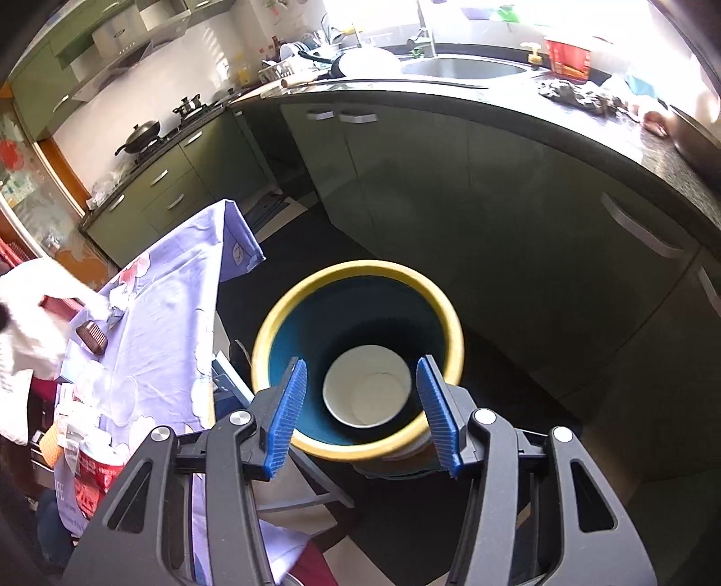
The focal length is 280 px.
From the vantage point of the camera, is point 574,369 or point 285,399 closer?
point 285,399

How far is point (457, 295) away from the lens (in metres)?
0.796

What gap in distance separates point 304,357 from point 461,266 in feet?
1.573

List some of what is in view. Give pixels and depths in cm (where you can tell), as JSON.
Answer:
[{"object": "bin", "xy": [270, 333], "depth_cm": 32.7}, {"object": "white paper cup", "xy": [367, 392], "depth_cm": 41.5}, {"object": "brown wrapper", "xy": [92, 336]}, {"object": "red packet", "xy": [97, 469]}]

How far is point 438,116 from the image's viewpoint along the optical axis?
390 millimetres

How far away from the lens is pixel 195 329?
289 mm

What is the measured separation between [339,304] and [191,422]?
242mm

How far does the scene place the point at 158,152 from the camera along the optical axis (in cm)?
122.4

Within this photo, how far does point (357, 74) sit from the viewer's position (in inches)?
24.33

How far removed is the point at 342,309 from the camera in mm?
387

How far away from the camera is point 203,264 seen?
356mm

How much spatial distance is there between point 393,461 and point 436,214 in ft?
1.795

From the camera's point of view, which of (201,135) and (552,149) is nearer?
(552,149)

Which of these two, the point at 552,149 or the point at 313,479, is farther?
the point at 313,479

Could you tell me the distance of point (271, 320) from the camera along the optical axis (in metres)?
0.332

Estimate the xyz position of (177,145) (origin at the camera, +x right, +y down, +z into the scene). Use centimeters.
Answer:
(-113.7, -95.9, 128.3)

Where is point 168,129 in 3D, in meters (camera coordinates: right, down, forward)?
(-1.466, -1.306, 1.474)

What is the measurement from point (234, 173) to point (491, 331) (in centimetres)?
181.0
